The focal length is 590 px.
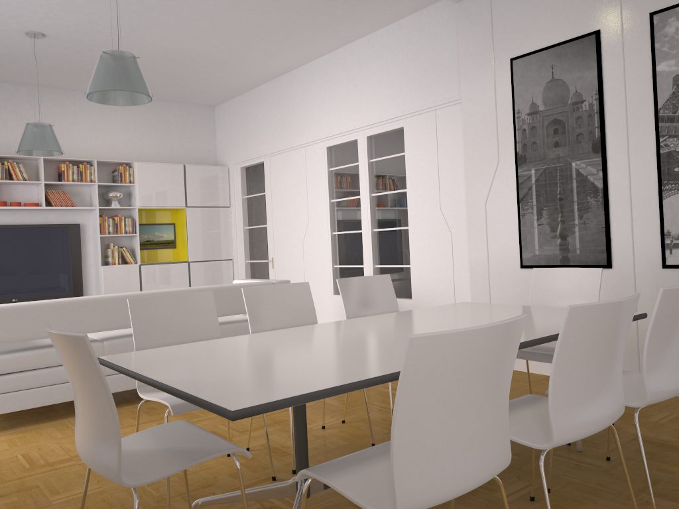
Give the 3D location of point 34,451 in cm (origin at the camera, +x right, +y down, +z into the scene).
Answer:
(-184, 126, 353)

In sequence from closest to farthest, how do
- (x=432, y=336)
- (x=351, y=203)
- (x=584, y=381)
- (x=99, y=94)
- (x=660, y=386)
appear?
1. (x=432, y=336)
2. (x=584, y=381)
3. (x=660, y=386)
4. (x=99, y=94)
5. (x=351, y=203)

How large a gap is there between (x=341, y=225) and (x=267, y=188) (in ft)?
5.56

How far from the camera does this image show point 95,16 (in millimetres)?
5763

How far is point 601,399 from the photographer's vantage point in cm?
203

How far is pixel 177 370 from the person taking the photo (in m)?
2.13

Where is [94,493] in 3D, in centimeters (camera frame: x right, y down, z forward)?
(-119, 122, 286)

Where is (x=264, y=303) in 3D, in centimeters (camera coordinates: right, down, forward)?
(-45, 37, 349)

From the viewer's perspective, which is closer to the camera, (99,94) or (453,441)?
(453,441)

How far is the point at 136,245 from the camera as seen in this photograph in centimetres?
845

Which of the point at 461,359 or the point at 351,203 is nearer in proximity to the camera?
the point at 461,359

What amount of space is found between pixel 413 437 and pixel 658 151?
347cm

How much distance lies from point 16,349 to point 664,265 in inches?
180

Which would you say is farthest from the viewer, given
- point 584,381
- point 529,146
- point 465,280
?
point 465,280

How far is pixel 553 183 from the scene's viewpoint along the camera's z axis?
4697 mm

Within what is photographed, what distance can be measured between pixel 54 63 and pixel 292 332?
230 inches

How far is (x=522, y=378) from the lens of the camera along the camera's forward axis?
4764 mm

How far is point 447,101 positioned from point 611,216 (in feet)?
6.65

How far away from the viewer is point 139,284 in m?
8.37

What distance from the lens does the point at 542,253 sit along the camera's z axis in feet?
15.7

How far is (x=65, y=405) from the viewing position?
4.58 metres

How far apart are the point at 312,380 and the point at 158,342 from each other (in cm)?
144

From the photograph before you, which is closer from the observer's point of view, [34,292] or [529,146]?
[529,146]
